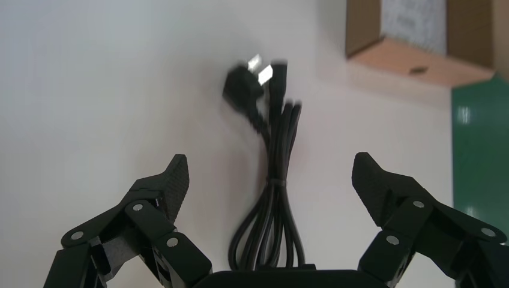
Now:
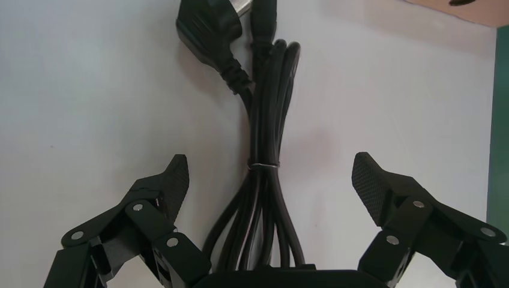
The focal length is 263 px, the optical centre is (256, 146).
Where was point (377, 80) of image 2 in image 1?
[358, 125]
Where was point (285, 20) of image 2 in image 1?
[291, 83]
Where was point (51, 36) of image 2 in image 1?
[145, 94]
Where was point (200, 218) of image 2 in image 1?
[229, 221]
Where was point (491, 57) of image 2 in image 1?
[449, 109]
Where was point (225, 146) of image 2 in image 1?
[248, 170]
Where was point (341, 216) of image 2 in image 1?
[331, 228]
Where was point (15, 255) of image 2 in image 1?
hidden
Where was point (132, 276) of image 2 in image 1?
hidden
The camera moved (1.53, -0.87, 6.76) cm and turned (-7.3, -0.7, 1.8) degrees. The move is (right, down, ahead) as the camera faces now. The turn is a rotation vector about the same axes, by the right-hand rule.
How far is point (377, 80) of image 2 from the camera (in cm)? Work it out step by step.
Match in image 1: (358, 125)
Lens distortion: small
With the camera's turn undone = (358, 125) rotated by (7.3, 0.7, -1.8) degrees = (362, 87)
Shift in x = 362 - 377 = -15 px
Pixels from centre = 362 - 256 = 106 px
Depth = (focal length × move right - pixels from centre × move ahead) / shift = (263 × 1.53 - 106 × 6.76) / (-15) = (402.39 - 716.56) / (-15) = -314.17 / (-15) = 20.9 cm
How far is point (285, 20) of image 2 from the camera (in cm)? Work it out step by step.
Match in image 1: (291, 83)
Lens distortion: small
With the camera's turn undone = (291, 83) rotated by (7.3, 0.7, -1.8) degrees = (293, 45)
Shift in y = 45 - 20 = 25 px
Pixels from centre = 45 - 146 = -101 px
Depth = (focal length × move down - pixels from centre × move ahead) / shift = (263 × (-0.87) - (-101) × 6.76) / 25 = (-228.81 - (-682.76)) / 25 = 453.95 / 25 = 18.2 cm
